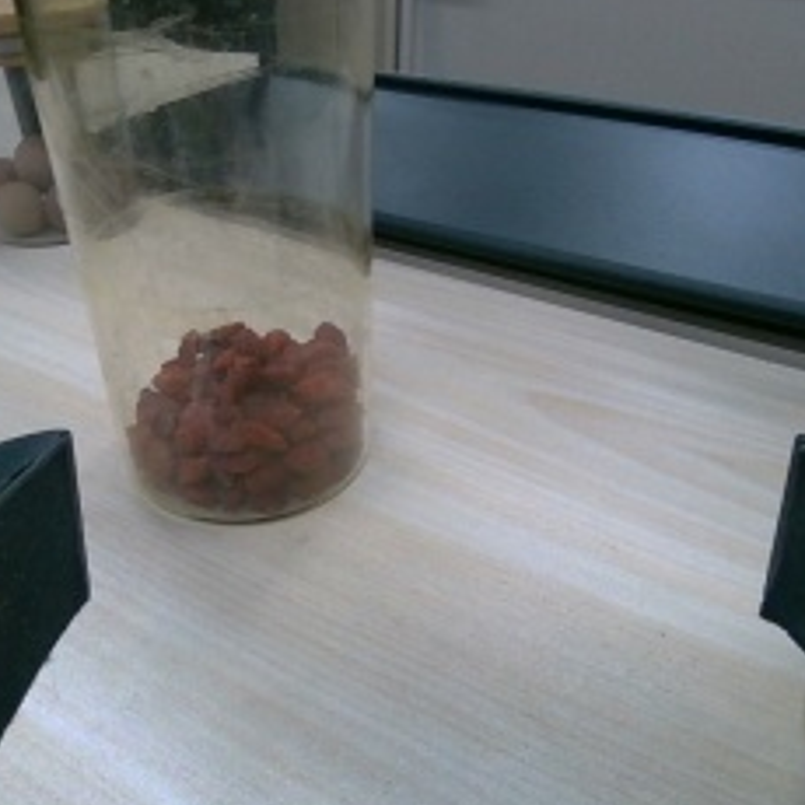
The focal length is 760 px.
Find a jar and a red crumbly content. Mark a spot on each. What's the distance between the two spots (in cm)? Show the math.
Jar: at (201, 85), depth ≈ 13.0 cm
Red crumbly content: at (246, 428), depth ≈ 16.8 cm
Gap in the image plane ≈ 6.0 cm
Depth gap = 16.8 - 13.0 = 3.8 cm
Distance = √(gap in the image plane² + depth gap²) = √(6.0² + 3.8²) = 7.1 cm
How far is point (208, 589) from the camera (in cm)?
16.6
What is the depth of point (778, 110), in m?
1.439
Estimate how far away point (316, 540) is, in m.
0.177
